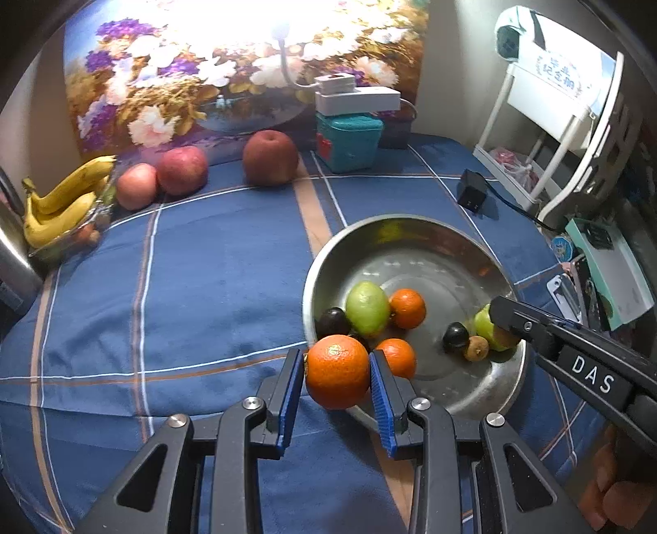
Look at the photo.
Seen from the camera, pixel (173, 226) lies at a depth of 26.5 centimeters.
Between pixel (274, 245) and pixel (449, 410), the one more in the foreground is pixel (449, 410).
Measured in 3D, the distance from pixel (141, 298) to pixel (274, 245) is 16.1 centimeters.
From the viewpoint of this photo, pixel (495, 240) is 31.6 centimeters away.
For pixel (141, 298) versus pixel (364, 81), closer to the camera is pixel (141, 298).
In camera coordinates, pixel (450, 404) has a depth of 19.7 centimeters.
